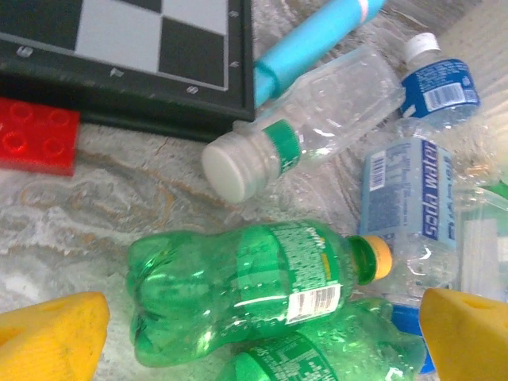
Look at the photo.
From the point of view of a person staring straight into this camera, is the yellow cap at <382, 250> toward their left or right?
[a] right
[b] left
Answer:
[b]
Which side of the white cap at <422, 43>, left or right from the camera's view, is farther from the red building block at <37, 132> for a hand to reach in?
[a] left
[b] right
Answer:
[b]
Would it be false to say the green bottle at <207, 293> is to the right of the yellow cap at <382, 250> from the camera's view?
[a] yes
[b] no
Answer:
[a]
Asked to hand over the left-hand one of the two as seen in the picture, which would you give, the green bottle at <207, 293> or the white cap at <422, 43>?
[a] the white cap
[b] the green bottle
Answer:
[b]
